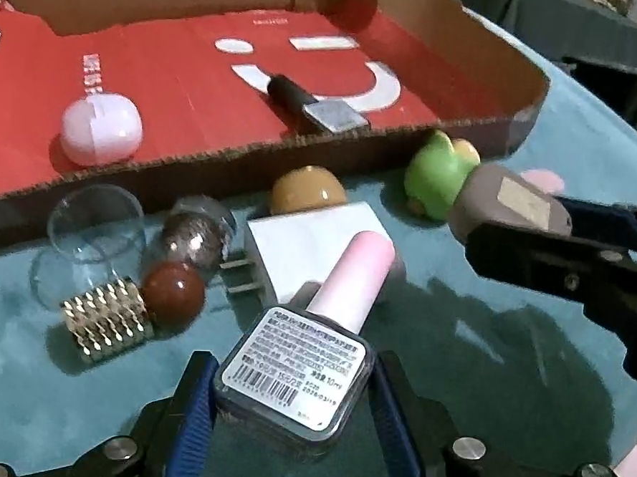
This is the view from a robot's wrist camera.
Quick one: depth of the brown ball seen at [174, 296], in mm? About 160 mm
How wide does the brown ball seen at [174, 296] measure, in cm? About 2.5 cm
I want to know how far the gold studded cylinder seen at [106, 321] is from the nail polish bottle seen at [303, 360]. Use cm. About 7.9 cm
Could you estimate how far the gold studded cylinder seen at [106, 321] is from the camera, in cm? About 14.7 cm
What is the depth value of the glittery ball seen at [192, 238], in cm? About 17.5 cm
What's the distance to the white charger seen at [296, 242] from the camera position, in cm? About 18.0 cm
